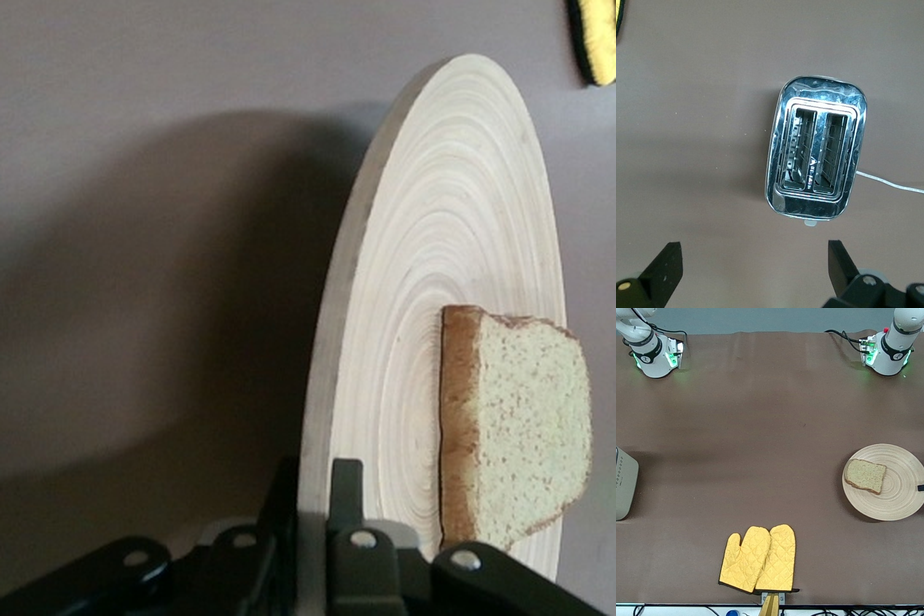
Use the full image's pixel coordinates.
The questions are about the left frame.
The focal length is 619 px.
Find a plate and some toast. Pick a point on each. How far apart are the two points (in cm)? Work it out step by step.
Plate: pixel (430, 261), depth ~ 24.9 cm
Toast: pixel (521, 424), depth ~ 29.0 cm
Offset in the image plane ~ 8.9 cm
Depth offset = 29.0 - 24.9 = 4.1 cm
Distance = sqrt(offset in the image plane**2 + depth offset**2) = sqrt(8.9**2 + 4.1**2) = 9.8 cm
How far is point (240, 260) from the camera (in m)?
0.230
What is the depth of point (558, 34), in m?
0.499
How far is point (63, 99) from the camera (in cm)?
17.8
